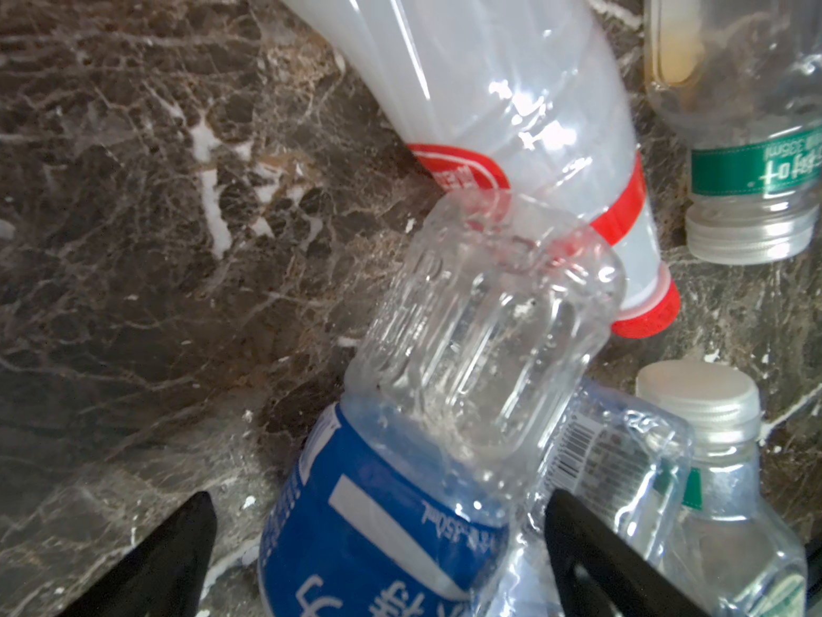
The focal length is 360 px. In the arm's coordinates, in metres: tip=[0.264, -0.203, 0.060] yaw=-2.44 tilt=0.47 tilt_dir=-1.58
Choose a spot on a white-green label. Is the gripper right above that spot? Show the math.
White-green label: pixel (787, 609)
Going straight down, the gripper lands at: (379, 509)
Error right in the image ≈ 0.168 m
Error up in the image ≈ -0.068 m
Image right, in the arm's axes = (cos(yaw), sin(yaw)) = (cos(-2.44), sin(-2.44)) = (-0.764, -0.645)
Image up, in the arm's axes = (-sin(yaw), cos(yaw)) = (0.645, -0.764)
Move = error right * image right + error up * image up = 0.168 * (-0.764, -0.645) + (-0.068) * (0.645, -0.764) = (-0.172, -0.056) m
Target = tip + move = (0.264, -0.203) + (-0.172, -0.056) = (0.092, -0.259) m
Length of the move = sqrt((-0.172)^2 + (-0.056)^2) = 0.181 m
Lined up (within 0.02 m)? 0.181 >= 0.02, so no
